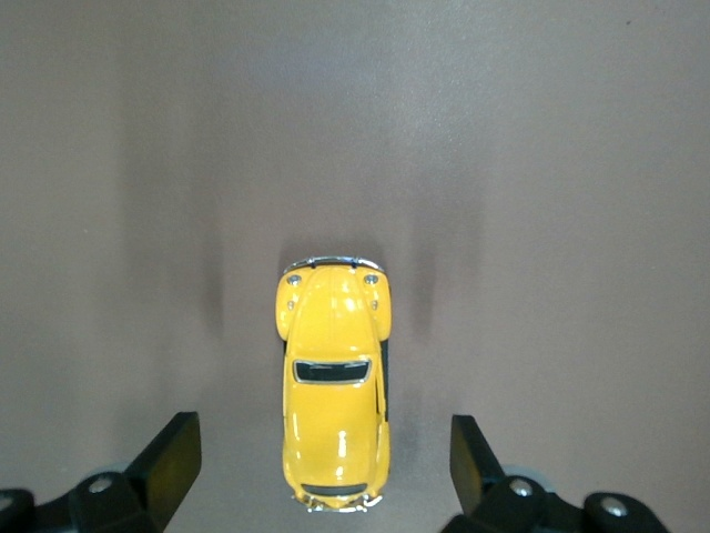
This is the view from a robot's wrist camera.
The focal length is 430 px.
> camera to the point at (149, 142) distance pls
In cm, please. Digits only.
17.7
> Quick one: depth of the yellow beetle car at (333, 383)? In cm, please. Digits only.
16.1
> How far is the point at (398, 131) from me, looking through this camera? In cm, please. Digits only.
17.9
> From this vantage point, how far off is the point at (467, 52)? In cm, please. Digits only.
17.5
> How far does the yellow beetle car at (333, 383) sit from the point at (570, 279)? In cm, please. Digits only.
11.3
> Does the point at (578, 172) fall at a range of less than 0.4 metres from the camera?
Yes.
